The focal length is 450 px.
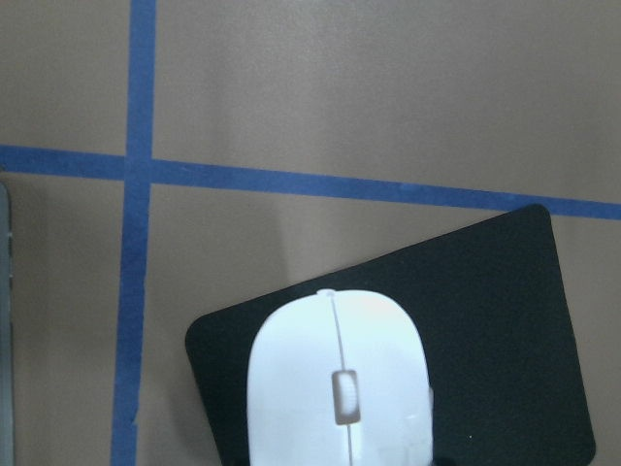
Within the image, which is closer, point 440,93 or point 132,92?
point 132,92

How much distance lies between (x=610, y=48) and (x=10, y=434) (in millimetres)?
365

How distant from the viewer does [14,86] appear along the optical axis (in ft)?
0.555

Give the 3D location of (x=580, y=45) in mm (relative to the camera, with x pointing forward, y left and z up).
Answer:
(264, -159, 112)

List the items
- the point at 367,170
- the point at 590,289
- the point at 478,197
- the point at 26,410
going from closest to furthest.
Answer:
the point at 26,410, the point at 367,170, the point at 478,197, the point at 590,289

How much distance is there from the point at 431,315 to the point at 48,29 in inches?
8.34

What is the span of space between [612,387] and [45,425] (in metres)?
0.312

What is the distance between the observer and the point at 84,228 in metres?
0.179

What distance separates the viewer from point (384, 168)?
0.223 metres

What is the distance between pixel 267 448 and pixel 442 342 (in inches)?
5.08

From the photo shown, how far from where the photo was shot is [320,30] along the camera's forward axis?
0.210m

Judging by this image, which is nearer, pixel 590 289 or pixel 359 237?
pixel 359 237

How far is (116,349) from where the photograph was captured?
184 millimetres

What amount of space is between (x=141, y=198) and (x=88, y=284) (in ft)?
0.132

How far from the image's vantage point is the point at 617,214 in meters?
0.277

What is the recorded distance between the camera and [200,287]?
195 millimetres

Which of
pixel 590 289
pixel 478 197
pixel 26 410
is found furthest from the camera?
pixel 590 289

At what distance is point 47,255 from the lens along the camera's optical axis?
0.573 ft

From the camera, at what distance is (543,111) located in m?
0.256

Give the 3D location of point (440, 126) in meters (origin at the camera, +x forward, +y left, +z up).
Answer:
(0.233, -0.067, 0.056)

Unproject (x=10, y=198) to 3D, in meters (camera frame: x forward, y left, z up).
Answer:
(0.169, 0.113, 0.014)

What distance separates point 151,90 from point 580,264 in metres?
0.253

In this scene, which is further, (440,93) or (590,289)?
(590,289)
